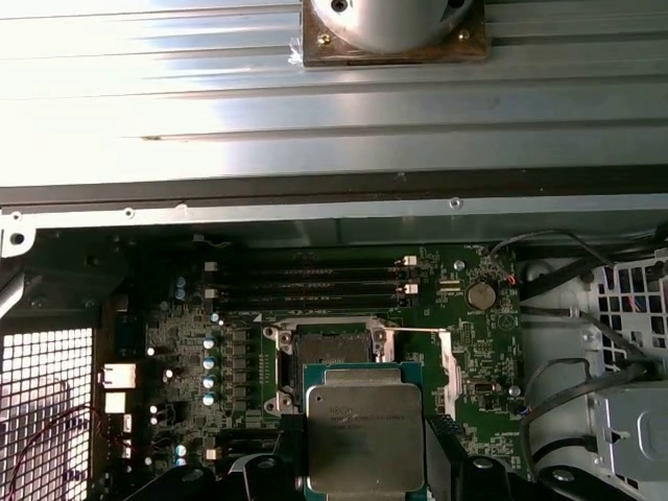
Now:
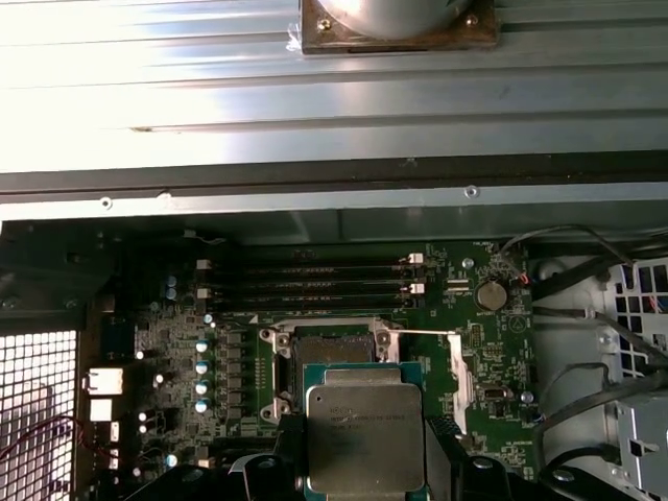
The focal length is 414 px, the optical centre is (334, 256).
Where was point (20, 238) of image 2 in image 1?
[47, 243]
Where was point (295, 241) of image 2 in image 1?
[297, 244]
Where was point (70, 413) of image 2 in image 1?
[87, 405]
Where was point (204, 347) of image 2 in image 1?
[210, 343]
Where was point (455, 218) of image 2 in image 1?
[447, 224]
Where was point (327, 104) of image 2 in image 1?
[326, 114]
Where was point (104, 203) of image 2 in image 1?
[127, 213]
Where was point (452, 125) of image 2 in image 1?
[445, 134]
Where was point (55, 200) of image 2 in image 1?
[83, 211]
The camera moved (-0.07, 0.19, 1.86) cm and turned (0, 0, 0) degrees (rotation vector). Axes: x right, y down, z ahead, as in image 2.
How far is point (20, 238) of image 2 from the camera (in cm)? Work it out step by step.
Same point in image 1: (47, 243)
Lens distortion: small
With the camera's turn undone = (47, 243) rotated by (0, 0, 0) degrees = (47, 243)
Shift in x = 47 - 20 = 27 px
Pixels from centre = 47 - 334 = -287 px
Depth = (focal length * move right - pixels from centre * move ahead) / shift = (414 * (-0.07) - (-287) * 1.86) / 27 = (-28.98 - (-533.82)) / 27 = 504.84 / 27 = 18.7 cm
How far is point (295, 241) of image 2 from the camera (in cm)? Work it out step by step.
Same point in image 1: (297, 244)
Lens distortion: small
With the camera's turn undone = (297, 244) rotated by (0, 0, 0) degrees = (297, 244)
Shift in y = 244 - 241 = 3 px, too small to triangulate
Depth: about 29.8 cm
